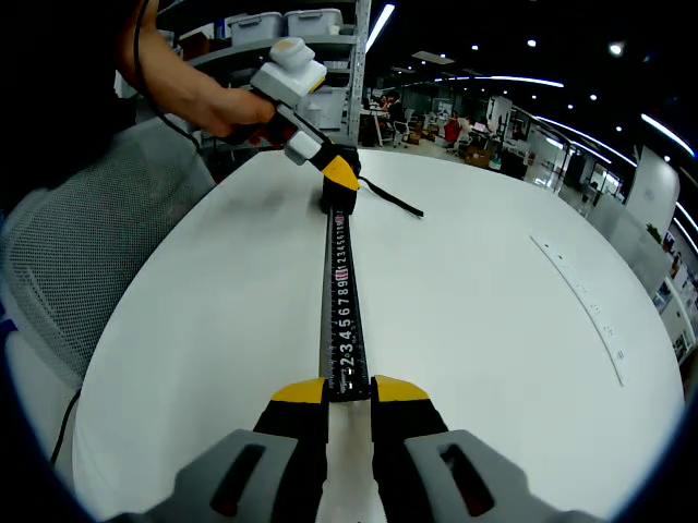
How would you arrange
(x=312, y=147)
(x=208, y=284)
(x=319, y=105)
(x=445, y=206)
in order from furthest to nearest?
1. (x=319, y=105)
2. (x=445, y=206)
3. (x=312, y=147)
4. (x=208, y=284)

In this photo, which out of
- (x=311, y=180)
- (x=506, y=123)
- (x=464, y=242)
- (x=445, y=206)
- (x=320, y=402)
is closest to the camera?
(x=320, y=402)

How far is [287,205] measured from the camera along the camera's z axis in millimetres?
323

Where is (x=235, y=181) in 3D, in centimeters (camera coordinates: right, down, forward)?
(-24.3, -17.8, 40.2)

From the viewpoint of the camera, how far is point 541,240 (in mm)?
328

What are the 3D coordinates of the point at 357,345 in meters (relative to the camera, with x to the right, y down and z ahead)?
(0.002, 0.047, 0.135)

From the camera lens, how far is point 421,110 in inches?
191.67

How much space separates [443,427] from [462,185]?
53.5 centimetres

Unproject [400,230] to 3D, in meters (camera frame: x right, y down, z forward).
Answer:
(0.060, -0.049, 0.290)

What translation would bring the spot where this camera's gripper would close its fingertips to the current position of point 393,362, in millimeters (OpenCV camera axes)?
(24, 6, 30)

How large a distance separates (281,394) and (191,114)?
29.2 centimetres

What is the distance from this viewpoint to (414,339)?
0.560ft

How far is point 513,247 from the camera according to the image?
0.291 metres

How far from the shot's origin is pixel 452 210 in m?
0.357

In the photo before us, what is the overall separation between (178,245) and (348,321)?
24.9 cm

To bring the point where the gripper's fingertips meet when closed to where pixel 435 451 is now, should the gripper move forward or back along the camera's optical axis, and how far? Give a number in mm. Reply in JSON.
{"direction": "back", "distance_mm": 79}

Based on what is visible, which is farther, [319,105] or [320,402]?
[319,105]

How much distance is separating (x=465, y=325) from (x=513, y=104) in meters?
6.926

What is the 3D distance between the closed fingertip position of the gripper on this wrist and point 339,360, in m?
0.015

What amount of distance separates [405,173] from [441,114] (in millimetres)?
6065

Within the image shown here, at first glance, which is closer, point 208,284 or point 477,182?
point 208,284

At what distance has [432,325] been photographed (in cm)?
18.2

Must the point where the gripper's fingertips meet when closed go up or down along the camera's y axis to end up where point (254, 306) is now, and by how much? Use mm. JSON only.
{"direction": "up", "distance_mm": 29}

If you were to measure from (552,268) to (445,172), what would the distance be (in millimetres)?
381

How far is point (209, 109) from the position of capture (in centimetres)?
17.5

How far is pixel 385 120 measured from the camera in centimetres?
395.8

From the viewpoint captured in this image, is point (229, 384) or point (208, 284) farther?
point (208, 284)
